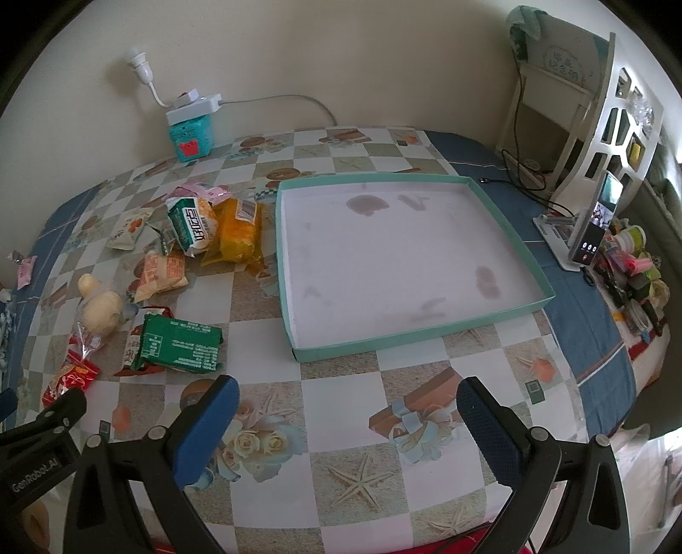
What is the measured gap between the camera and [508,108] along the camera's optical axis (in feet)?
1.463

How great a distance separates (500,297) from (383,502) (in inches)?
9.35

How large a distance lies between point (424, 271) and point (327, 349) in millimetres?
141

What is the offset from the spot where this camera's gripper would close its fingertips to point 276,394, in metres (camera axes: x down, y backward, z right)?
(0.041, -0.070, -0.057)

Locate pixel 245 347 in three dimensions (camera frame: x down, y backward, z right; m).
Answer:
(0.042, -0.220, -0.089)

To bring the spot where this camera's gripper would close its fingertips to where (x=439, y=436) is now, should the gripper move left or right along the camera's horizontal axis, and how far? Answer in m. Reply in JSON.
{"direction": "right", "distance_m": 0.074}

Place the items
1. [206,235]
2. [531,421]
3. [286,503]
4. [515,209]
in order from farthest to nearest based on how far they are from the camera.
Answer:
[515,209], [206,235], [531,421], [286,503]

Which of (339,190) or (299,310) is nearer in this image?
(299,310)

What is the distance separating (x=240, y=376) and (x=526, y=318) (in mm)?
303

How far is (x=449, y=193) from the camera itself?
0.362 meters

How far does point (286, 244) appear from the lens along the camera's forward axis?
0.282 meters

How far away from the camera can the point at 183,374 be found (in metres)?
0.200

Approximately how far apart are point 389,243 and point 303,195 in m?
0.135

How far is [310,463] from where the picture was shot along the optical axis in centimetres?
16.7

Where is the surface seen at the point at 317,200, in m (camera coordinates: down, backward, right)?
(-0.132, -0.328, -0.037)

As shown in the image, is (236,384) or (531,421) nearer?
(236,384)

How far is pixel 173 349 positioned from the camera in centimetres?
17.7

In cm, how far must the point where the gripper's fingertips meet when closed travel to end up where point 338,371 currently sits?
8.7

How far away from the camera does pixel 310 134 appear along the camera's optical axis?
457 millimetres

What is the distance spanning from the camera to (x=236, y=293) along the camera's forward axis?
25.0 centimetres

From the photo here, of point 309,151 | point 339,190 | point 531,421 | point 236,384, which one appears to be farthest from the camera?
point 309,151

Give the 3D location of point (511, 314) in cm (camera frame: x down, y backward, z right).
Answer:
(1.4, -23.1, 17.1)

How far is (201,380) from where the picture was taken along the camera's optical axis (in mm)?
199

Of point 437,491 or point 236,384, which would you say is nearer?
point 236,384

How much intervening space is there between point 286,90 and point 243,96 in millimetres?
91

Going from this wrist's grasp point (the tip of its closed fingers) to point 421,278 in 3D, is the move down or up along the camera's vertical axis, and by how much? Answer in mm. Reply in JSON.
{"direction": "up", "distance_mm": 60}

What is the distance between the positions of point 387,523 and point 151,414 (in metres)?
0.220
